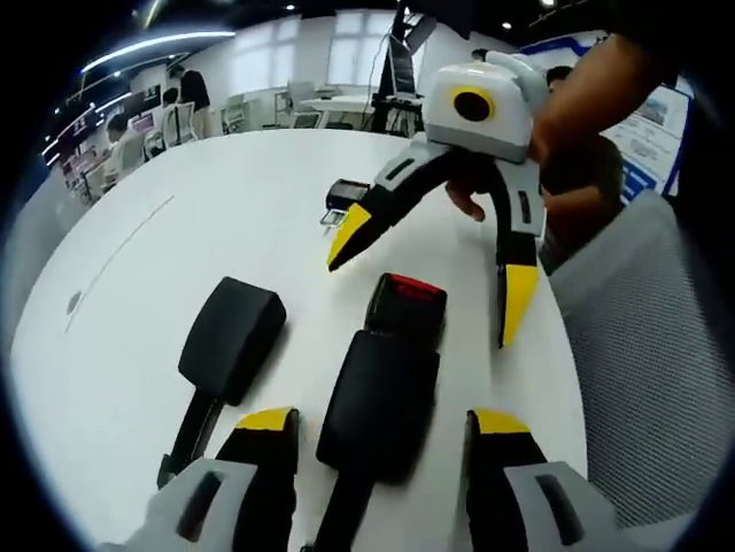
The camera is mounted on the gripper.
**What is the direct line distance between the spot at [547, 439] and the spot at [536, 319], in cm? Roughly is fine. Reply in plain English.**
The distance separating the spot at [547, 439] and the spot at [536, 319] is roughly 11 centimetres.

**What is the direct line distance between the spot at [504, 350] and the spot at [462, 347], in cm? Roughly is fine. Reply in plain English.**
The distance separating the spot at [504, 350] and the spot at [462, 347] is roughly 4 centimetres.

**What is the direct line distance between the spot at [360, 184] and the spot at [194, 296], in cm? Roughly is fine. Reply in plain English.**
The distance separating the spot at [360, 184] and the spot at [194, 296] is roughly 20 centimetres.

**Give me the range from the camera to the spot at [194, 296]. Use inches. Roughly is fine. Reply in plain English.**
From the viewpoint of this photo, the spot at [194, 296] is 6 inches away.

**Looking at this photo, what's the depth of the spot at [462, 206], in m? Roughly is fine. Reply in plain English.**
The distance from the camera to the spot at [462, 206] is 0.21 metres.

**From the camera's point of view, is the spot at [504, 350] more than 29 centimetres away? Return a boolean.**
False

